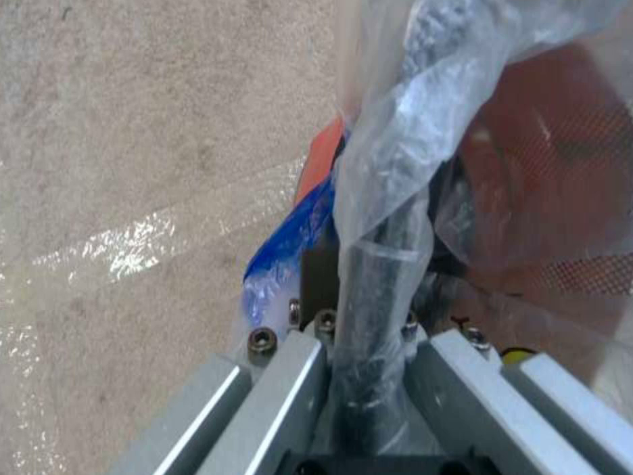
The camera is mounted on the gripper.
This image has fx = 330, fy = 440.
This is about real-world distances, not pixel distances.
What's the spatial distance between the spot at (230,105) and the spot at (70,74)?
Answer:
Approximately 17.1 centimeters.
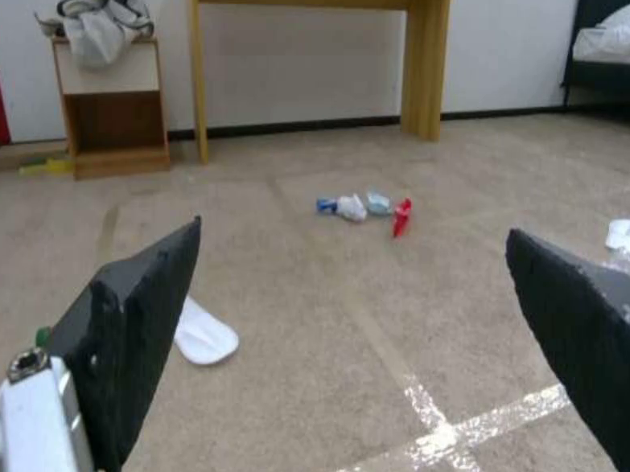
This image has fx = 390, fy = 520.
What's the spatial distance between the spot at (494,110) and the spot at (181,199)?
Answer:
Approximately 241.4 centimeters.
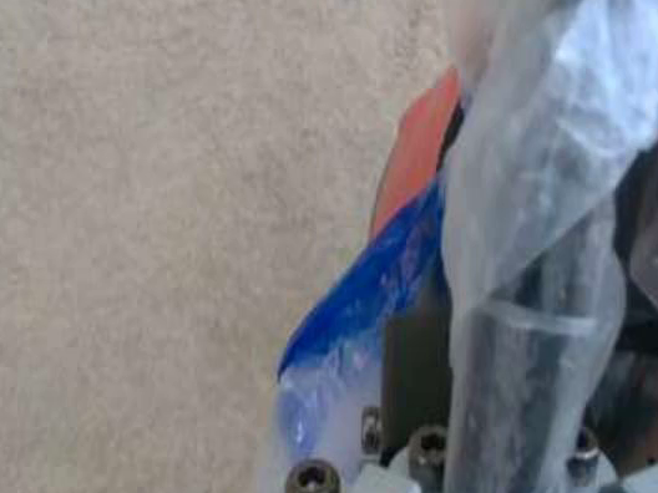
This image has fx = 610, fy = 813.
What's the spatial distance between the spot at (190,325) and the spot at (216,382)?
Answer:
Approximately 3.4 centimeters.
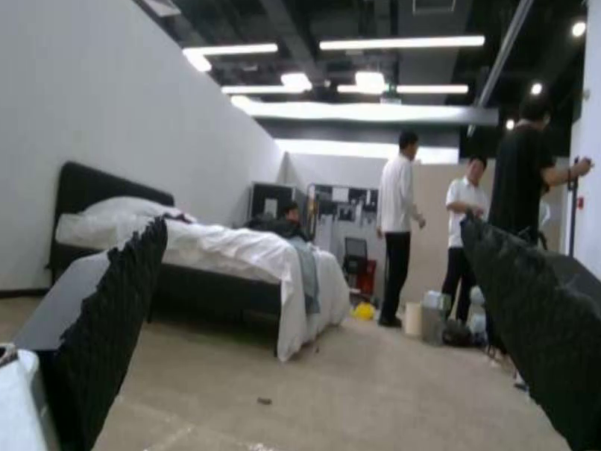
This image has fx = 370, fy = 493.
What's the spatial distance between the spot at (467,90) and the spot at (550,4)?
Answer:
Approximately 234.9 centimeters.
